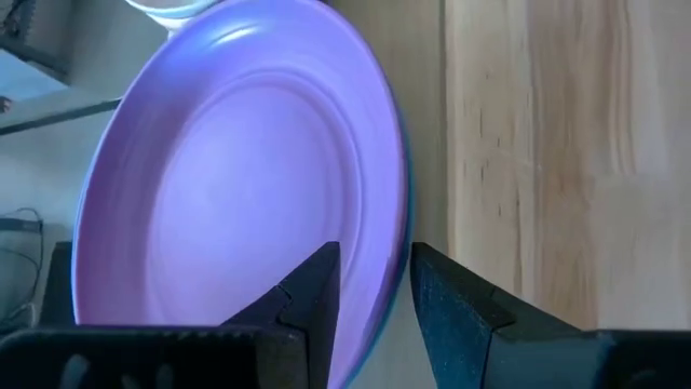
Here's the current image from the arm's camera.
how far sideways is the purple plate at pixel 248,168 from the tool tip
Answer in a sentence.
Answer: The lateral move that lines the hand up with the purple plate is 60 mm to the left.
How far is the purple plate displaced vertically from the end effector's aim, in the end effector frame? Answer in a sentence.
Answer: The up/down move of the end effector in its own frame that lines it up with the purple plate is 10 mm up.
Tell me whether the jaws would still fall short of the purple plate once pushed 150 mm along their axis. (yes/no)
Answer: No
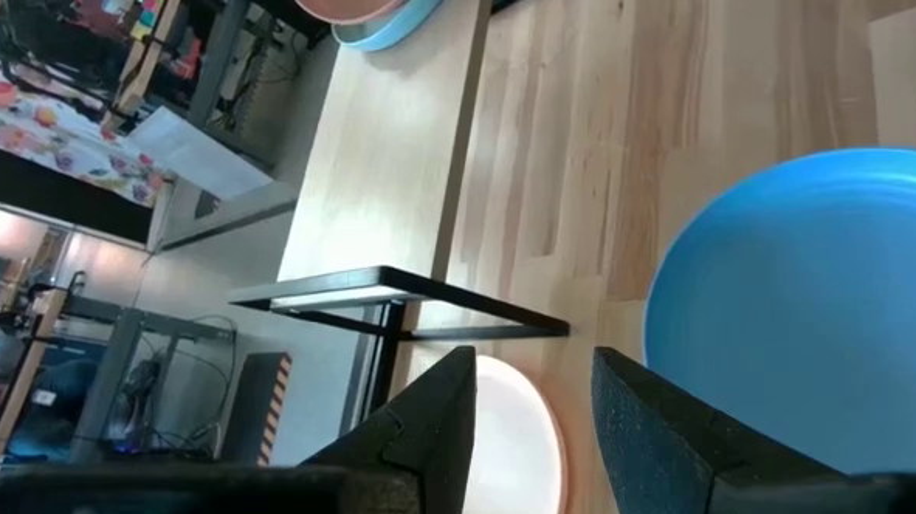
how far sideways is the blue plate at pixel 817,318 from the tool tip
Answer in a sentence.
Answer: The lateral move that lines the hand up with the blue plate at pixel 817,318 is 171 mm to the right.
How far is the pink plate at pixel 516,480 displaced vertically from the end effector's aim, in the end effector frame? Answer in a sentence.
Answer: The up/down move of the end effector in its own frame that lines it up with the pink plate at pixel 516,480 is 216 mm down.
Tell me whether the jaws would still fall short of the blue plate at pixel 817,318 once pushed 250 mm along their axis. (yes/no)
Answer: No
